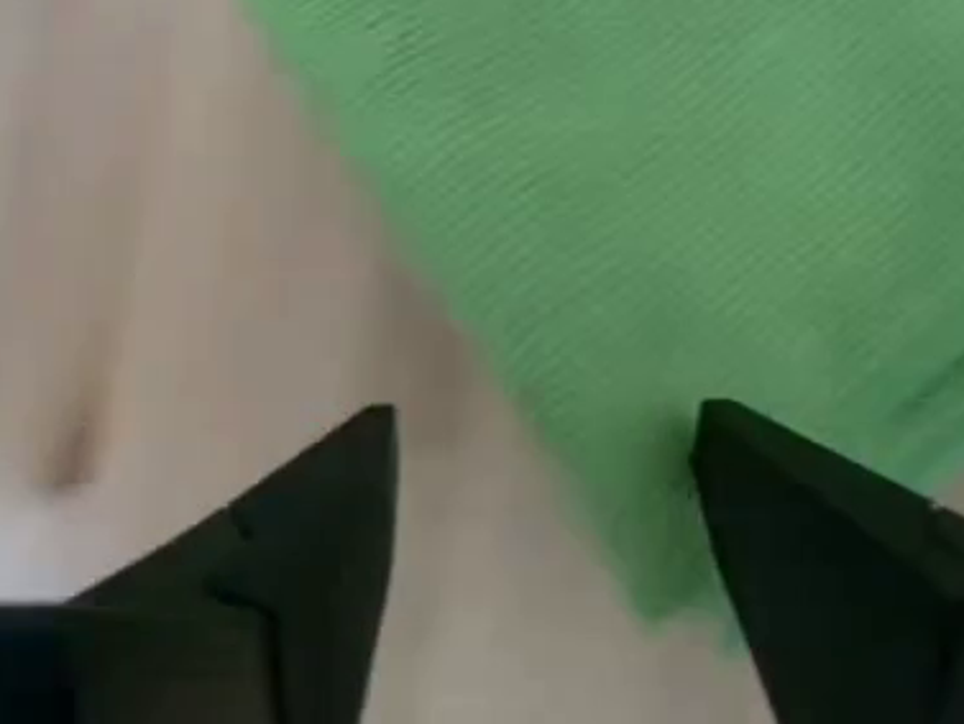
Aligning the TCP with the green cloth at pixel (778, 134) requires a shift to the right.
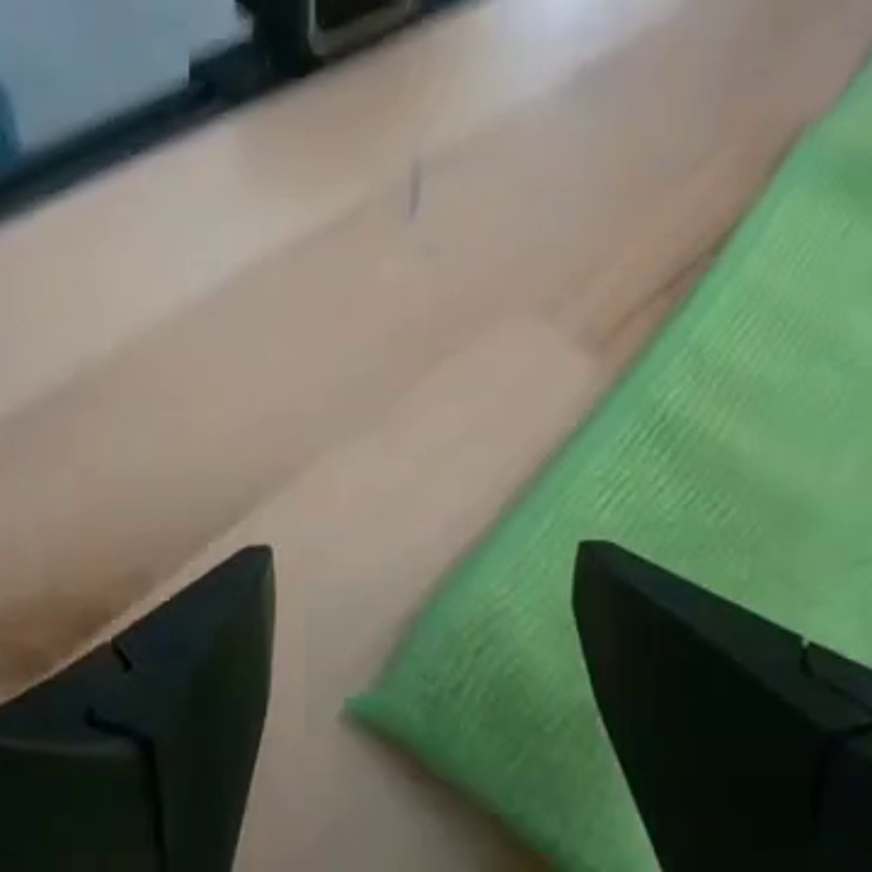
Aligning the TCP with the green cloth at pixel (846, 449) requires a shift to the right.
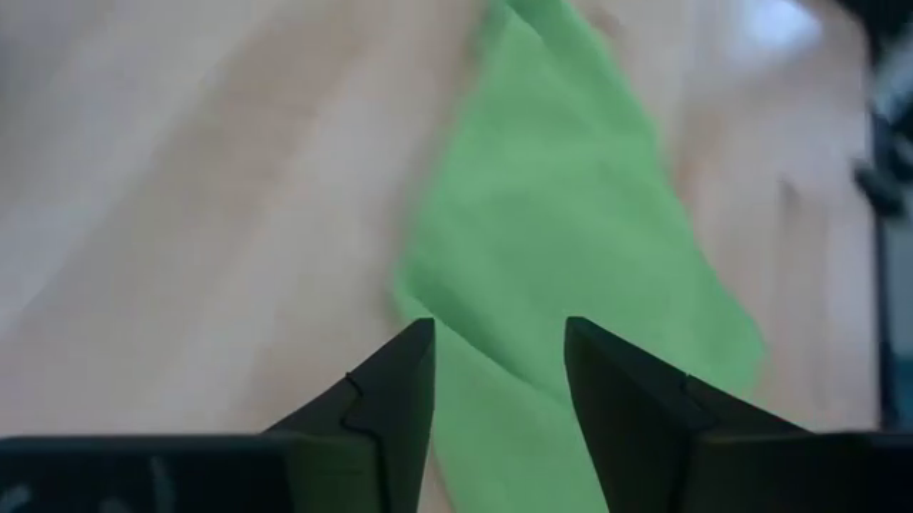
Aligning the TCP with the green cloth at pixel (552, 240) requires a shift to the right.
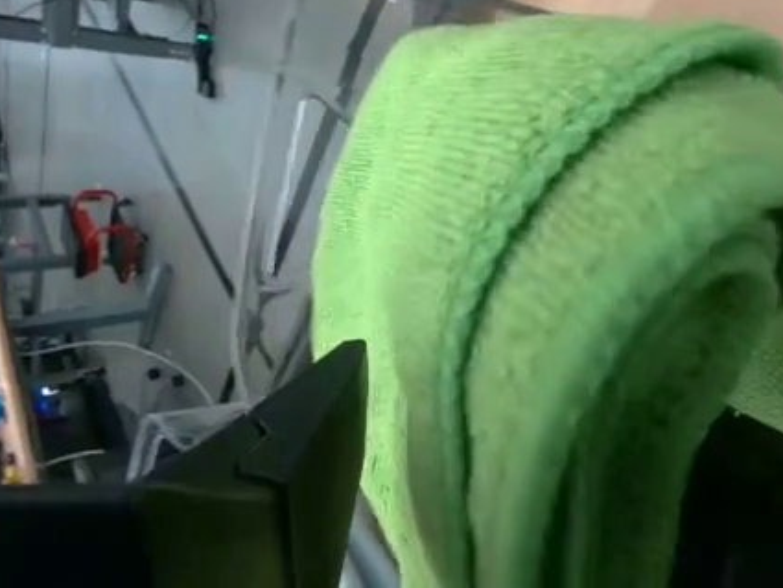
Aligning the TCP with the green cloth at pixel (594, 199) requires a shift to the right.
